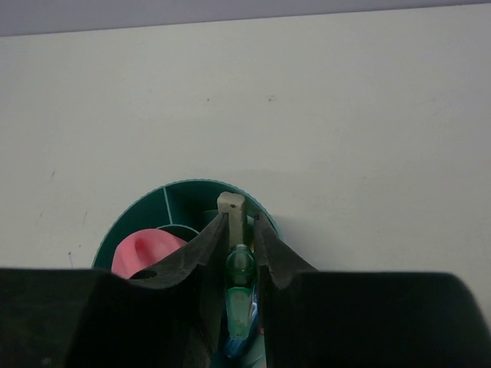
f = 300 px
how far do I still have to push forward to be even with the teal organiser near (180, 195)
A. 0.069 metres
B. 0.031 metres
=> A
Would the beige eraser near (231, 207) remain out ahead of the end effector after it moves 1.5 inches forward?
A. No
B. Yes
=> B
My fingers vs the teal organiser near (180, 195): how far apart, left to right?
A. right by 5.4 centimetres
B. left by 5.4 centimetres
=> B
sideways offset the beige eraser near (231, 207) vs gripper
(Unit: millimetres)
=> Left by 10 millimetres.
